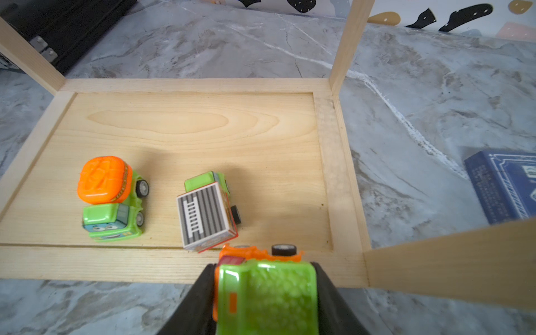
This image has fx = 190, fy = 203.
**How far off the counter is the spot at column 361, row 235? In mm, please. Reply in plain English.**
The spot at column 361, row 235 is 22 millimeters above the counter.

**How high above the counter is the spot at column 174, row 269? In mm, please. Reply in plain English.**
The spot at column 174, row 269 is 22 millimeters above the counter.

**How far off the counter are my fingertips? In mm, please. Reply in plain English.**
To bring its tips level with the counter, the hand must descend 54 millimeters.

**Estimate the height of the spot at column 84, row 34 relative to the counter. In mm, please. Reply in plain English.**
Relative to the counter, the height of the spot at column 84, row 34 is 17 millimeters.

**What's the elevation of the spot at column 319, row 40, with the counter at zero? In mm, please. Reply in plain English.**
Relative to the counter, the height of the spot at column 319, row 40 is 0 millimeters.

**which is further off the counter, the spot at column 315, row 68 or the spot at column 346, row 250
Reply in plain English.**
The one that's higher is the spot at column 346, row 250.

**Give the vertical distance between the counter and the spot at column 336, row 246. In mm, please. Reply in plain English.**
Measured up from the counter, the spot at column 336, row 246 is at 22 millimeters.

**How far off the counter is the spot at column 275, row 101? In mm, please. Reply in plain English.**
Relative to the counter, the height of the spot at column 275, row 101 is 22 millimeters.

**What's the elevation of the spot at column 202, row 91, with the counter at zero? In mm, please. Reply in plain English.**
Relative to the counter, the height of the spot at column 202, row 91 is 23 millimeters.

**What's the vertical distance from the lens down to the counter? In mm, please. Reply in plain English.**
The camera is 162 millimeters above the counter.

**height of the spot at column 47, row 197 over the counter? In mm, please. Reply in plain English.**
Relative to the counter, the height of the spot at column 47, row 197 is 22 millimeters.

